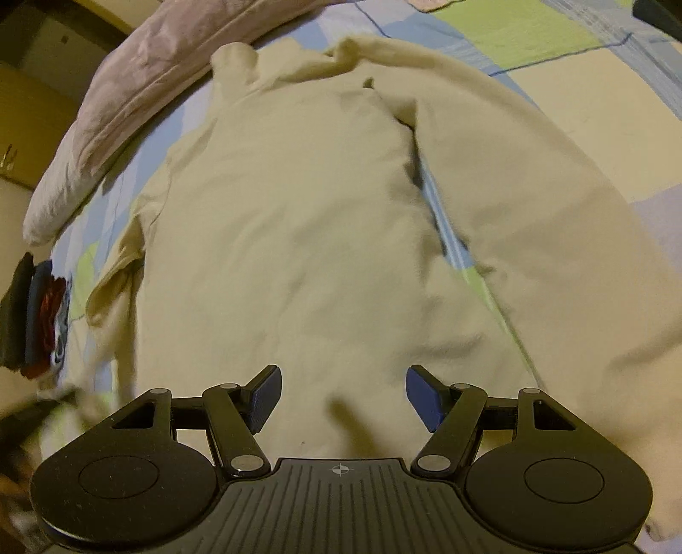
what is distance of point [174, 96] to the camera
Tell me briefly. Depth: 482 millimetres.
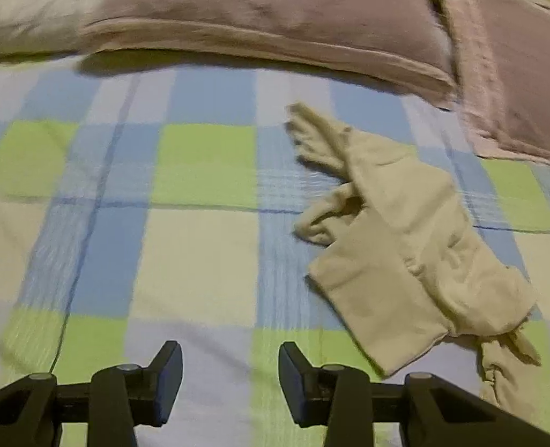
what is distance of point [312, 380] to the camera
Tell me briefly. Depth: 101 millimetres.
